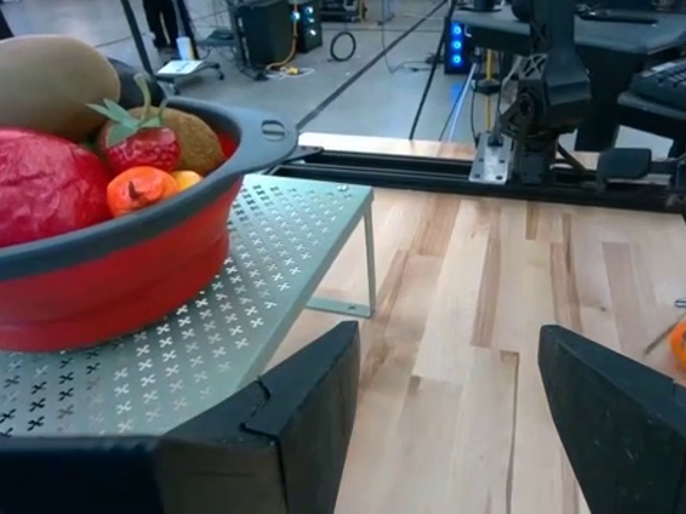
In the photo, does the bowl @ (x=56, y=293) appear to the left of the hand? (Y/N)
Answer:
Y
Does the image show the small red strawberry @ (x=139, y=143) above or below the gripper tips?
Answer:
above
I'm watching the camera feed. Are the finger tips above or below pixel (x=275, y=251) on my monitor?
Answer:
below
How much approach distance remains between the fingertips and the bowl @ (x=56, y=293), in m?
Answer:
0.076
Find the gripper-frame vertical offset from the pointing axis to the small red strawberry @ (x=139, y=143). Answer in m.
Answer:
up 0.035
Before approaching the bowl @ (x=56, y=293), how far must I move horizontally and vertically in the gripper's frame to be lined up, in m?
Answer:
left 0.156, down 0.022
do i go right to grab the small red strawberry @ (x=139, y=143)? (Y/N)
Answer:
N
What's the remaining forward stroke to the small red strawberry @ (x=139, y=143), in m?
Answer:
0.115
